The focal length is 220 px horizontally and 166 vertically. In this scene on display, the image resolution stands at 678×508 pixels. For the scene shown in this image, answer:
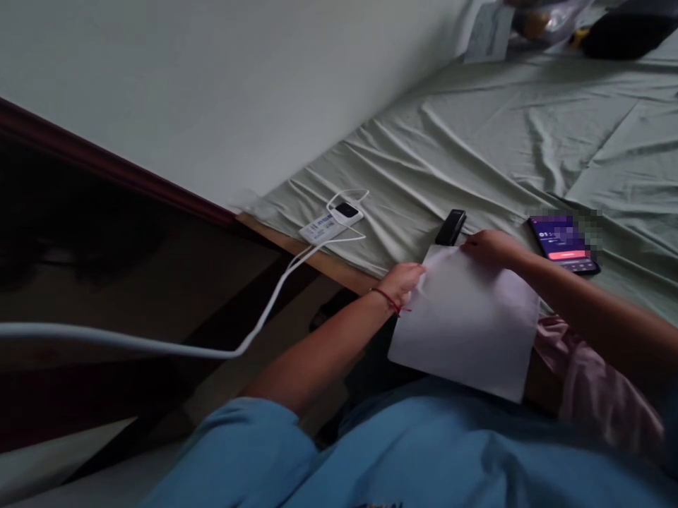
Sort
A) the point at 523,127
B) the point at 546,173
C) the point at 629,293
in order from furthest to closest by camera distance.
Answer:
the point at 523,127 > the point at 546,173 > the point at 629,293

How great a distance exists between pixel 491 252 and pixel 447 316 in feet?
0.51

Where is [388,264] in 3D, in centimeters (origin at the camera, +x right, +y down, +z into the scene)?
(9.9, 2.7, 45.1)

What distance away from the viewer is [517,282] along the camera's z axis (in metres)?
0.28

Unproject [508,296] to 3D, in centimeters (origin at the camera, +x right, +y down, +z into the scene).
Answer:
(25.9, 8.9, 28.5)

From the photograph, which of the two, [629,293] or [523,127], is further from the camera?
[523,127]

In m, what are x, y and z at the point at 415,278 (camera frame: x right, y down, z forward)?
(0.117, 0.051, 0.333)

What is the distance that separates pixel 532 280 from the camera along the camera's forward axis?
233mm

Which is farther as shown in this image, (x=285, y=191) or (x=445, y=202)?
(x=285, y=191)

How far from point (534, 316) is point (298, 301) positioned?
1009mm

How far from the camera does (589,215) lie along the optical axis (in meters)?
0.27

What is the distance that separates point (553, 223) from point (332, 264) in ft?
1.52

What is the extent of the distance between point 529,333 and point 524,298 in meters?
0.07

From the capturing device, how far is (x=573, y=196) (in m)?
0.33

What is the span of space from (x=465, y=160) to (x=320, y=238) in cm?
43.8

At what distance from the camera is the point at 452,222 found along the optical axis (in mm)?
384

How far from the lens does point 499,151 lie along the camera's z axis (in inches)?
18.28

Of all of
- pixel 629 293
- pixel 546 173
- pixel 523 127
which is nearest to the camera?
pixel 629 293

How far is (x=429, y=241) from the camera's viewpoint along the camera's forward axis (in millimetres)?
429

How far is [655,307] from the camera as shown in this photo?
200 millimetres

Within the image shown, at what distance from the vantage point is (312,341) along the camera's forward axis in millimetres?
311

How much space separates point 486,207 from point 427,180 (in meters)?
0.18
